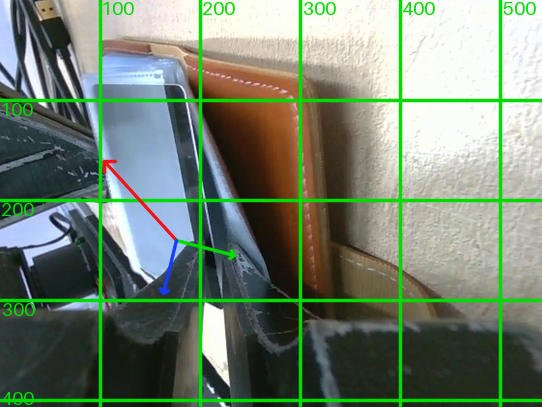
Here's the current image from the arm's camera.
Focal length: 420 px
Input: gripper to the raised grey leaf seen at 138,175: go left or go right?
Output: left
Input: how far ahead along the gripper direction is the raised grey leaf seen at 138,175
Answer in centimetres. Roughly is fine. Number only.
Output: 3
